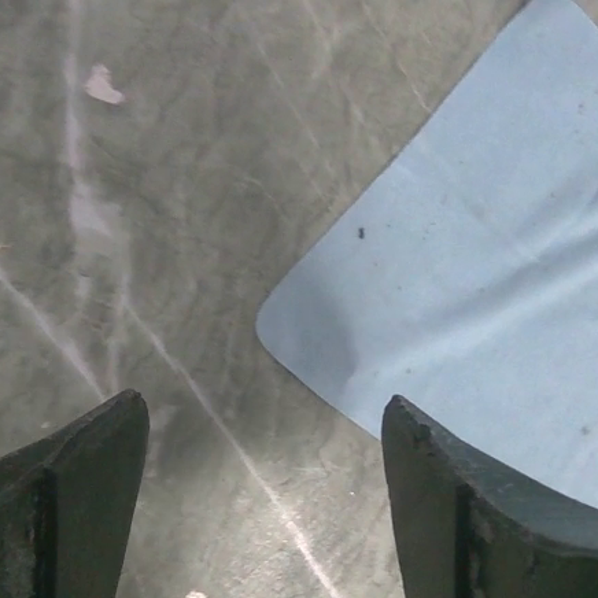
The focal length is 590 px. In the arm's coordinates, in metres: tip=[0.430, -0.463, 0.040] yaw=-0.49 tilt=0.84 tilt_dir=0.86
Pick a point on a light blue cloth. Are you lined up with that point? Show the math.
Light blue cloth: at (541, 287)
Spot straight below the gripper: (250, 390)
Offset right in the picture ≈ 0.089 m
Offset up in the picture ≈ 0.029 m
Picture right, in the arm's axes = (cos(yaw), sin(yaw)) = (cos(-0.49), sin(-0.49)) = (0.882, -0.471)
Picture up, in the arm's axes = (-sin(yaw), cos(yaw)) = (0.471, 0.882)
Move = offset right × picture right + offset up × picture up = 0.089 × (0.882, -0.471) + 0.029 × (0.471, 0.882) = (0.092, -0.016) m
Goal = tip + move = (0.430, -0.463) + (0.092, -0.016) = (0.522, -0.479) m
Length of the move = √(0.092² + (-0.016)²) = 0.093 m
Lined up (within 0.02 m)? 0.093 ≥ 0.02, so no
